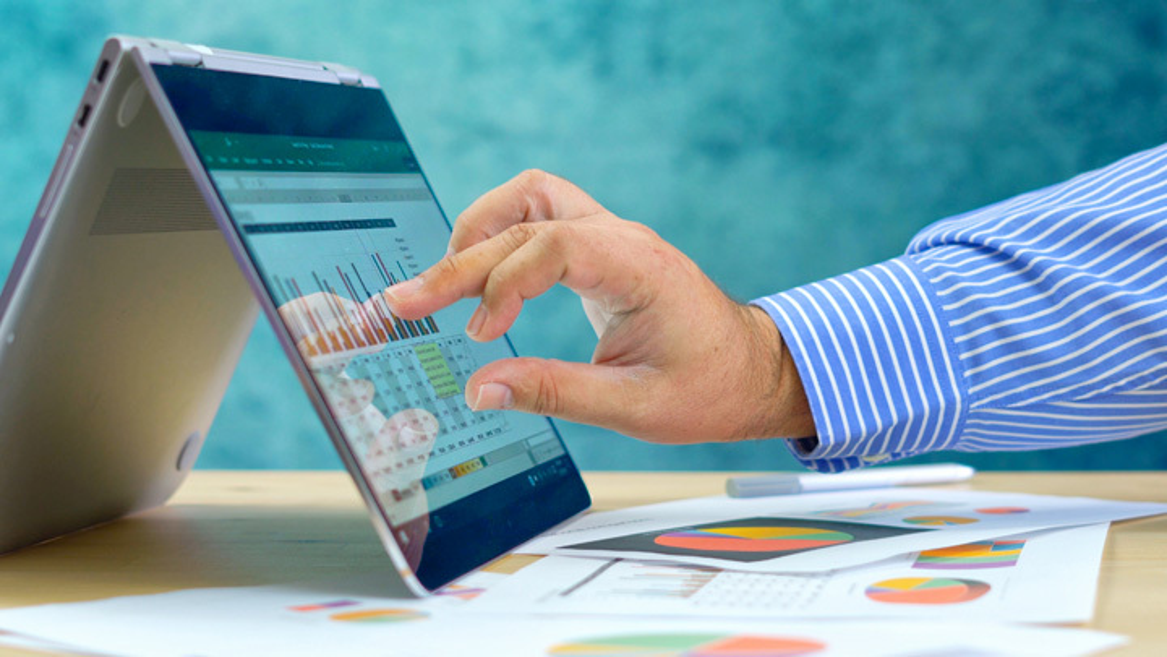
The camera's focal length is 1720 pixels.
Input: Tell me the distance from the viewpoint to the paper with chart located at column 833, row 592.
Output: about 25.7 in
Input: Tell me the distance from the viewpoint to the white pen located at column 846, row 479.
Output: about 37.3 in
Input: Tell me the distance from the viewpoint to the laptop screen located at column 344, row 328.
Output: about 26.7 in
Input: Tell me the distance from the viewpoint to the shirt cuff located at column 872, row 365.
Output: about 32.0 in
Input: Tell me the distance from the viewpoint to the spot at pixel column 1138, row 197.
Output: about 32.2 in
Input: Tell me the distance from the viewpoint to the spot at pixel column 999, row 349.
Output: about 32.1 in
